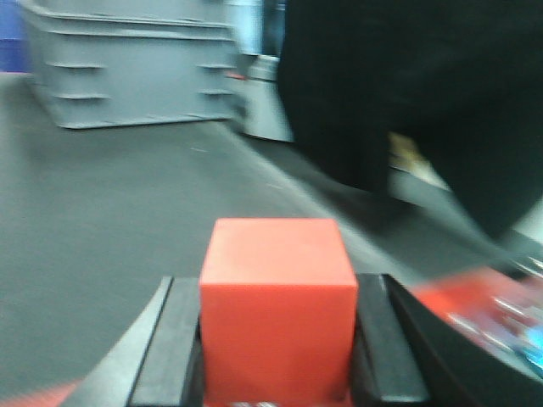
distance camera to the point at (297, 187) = 78 cm
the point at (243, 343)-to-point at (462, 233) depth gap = 60 cm
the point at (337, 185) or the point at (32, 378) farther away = the point at (337, 185)
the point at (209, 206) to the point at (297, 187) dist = 18 cm
